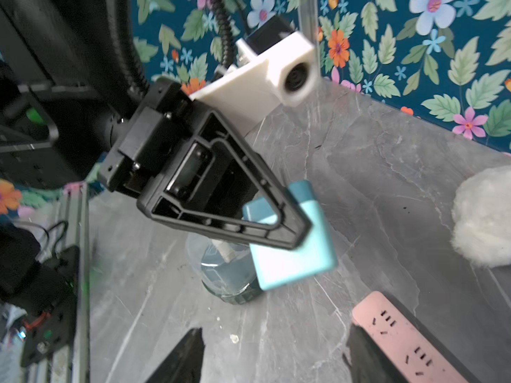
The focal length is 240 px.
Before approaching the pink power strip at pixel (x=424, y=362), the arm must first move 6.0in to the right and 5.8in down.
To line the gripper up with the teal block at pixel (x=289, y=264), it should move 0.3in to the right and 0.6in up.
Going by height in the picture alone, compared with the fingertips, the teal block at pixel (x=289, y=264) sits higher.
